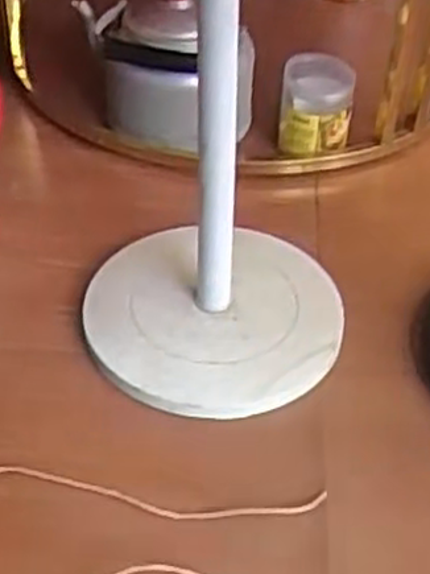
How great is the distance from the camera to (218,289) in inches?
42.84

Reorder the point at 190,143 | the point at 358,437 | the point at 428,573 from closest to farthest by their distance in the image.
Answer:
the point at 428,573 → the point at 358,437 → the point at 190,143

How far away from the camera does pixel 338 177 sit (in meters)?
1.36

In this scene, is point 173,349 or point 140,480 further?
point 173,349

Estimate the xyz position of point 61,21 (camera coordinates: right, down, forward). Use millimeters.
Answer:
(-242, -415, 1506)

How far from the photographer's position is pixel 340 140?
1.36 m

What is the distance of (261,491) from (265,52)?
3.311ft

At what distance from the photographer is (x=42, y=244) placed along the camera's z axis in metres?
1.20

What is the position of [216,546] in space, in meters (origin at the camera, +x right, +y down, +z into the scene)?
(0.002, 0.252, 0.906)

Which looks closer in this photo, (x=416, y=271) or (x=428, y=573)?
(x=428, y=573)

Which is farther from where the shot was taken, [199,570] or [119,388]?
[119,388]

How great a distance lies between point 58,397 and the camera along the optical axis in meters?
1.02

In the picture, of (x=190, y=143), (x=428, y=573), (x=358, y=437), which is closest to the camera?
(x=428, y=573)

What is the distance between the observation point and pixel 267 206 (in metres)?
1.32

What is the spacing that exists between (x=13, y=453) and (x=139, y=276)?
280mm

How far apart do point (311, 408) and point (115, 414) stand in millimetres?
212

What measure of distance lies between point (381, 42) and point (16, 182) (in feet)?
2.26

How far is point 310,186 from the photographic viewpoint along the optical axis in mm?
1342

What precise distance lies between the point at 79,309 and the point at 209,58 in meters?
0.34

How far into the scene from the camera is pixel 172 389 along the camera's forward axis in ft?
3.38

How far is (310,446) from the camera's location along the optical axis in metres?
0.98

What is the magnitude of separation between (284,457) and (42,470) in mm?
249

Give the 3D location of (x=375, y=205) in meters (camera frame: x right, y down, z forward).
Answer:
(0.227, -0.115, 1.358)
